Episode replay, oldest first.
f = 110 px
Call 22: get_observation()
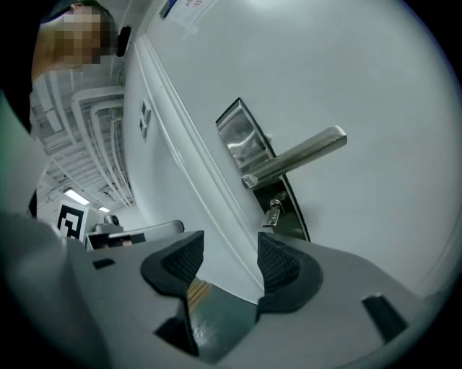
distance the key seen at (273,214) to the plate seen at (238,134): 149 millimeters
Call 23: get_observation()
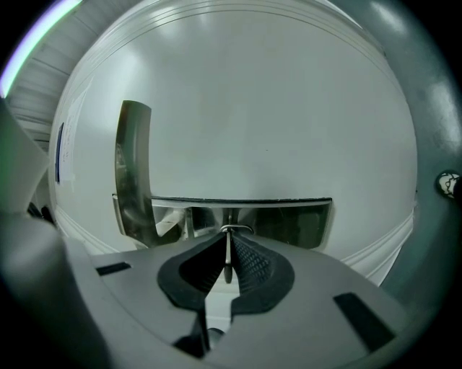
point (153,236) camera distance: 91 millimeters
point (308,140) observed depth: 109 millimeters
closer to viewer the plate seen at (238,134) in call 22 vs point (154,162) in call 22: The plate seen at (238,134) in call 22
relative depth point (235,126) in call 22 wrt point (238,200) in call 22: -69 millimeters
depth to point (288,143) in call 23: 111 millimeters
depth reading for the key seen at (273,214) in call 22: 172 millimeters
